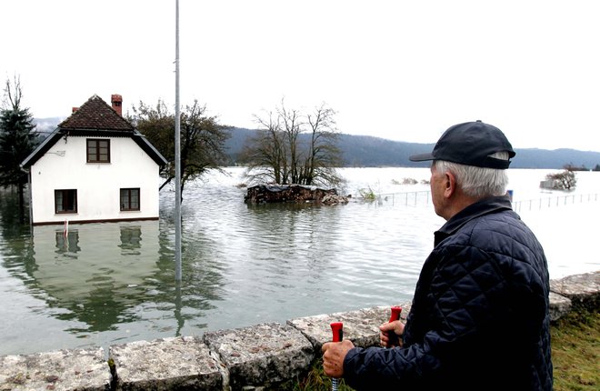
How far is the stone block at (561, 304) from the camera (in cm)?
477.7
